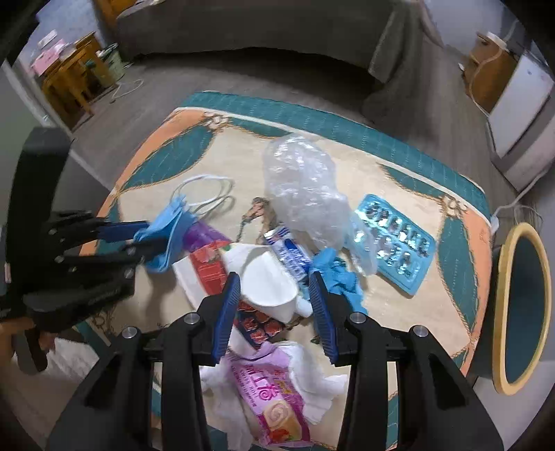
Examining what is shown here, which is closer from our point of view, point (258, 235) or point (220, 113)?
point (258, 235)

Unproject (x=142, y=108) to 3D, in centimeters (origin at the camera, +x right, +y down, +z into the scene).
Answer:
(-56.4, -50.8, 67.7)

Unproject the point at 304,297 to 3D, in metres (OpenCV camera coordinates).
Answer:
(0.024, 0.057, 0.165)

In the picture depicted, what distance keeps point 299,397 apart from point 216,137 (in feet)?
0.932

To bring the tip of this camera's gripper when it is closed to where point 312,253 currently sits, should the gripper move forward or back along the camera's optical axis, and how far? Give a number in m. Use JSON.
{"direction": "forward", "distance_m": 0.055}

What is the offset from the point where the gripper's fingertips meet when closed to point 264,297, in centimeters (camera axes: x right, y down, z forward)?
(-0.8, 1.0, 0.6)

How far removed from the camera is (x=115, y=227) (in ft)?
0.519

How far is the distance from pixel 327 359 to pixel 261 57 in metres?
1.069

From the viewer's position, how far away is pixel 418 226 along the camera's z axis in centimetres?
18.5

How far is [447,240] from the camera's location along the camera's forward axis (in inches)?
6.97

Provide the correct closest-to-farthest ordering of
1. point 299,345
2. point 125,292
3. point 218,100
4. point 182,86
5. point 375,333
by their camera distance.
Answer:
point 375,333 < point 125,292 < point 299,345 < point 218,100 < point 182,86

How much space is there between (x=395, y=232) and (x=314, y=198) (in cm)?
9.1

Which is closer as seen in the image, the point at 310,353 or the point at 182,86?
the point at 310,353

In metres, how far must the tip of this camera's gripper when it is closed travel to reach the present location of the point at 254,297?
0.018

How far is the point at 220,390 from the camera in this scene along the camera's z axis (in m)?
0.128

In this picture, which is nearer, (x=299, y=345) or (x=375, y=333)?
(x=375, y=333)

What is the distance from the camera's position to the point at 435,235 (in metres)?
0.182

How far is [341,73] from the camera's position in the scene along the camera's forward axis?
671mm

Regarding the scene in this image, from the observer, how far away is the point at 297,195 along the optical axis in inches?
6.68

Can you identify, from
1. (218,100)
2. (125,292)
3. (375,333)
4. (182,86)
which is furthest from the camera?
(182,86)

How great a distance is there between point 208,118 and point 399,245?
279 mm

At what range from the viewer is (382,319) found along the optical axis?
0.530 feet

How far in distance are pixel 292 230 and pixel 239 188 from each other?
0.076m

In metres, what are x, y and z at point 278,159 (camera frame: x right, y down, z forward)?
(0.003, -0.057, 0.175)

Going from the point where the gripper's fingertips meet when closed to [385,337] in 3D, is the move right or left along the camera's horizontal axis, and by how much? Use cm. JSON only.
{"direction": "right", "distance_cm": 4.3}

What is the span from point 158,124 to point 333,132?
667 mm

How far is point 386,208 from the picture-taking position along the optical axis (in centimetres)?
19.4
